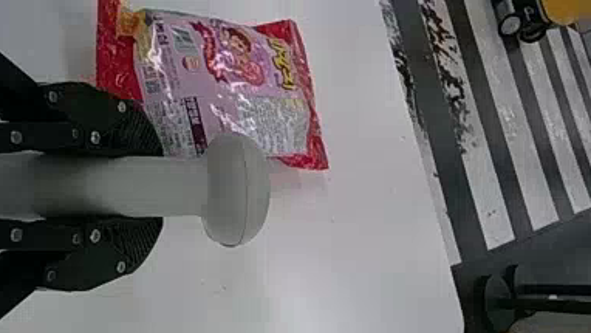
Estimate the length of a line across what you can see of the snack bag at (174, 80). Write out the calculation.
True size ≈ 21.0 cm
Opposite edges: (98, 74), (311, 93)
Apparent size = sqrt((311 - 98)^2 + (93 - 74)^2) = 214 px
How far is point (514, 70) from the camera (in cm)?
296.2
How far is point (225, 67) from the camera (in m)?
0.30
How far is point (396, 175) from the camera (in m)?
0.50
